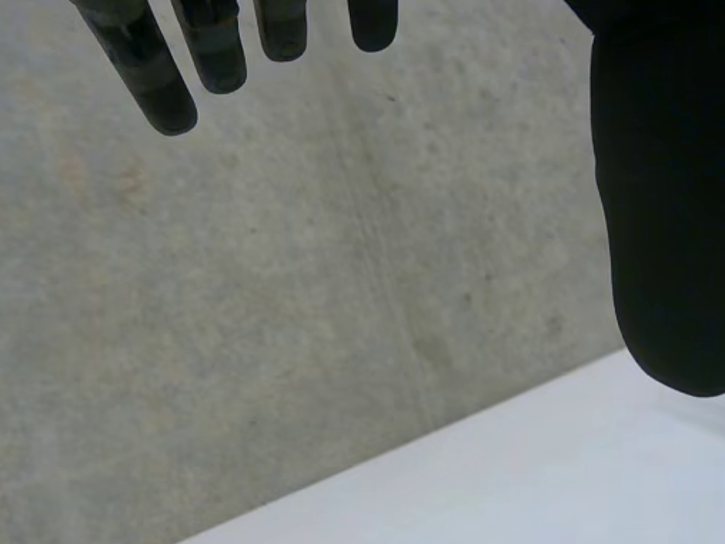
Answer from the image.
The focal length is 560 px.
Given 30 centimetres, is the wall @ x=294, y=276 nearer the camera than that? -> No
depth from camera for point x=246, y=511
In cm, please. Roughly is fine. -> 68 centimetres
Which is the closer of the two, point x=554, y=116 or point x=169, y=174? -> Point x=169, y=174
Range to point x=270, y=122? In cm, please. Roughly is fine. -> 66 centimetres
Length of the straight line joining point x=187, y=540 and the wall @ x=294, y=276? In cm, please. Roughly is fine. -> 33 centimetres
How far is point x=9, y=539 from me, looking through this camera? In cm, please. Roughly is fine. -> 63 centimetres
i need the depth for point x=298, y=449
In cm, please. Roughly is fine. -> 69 centimetres
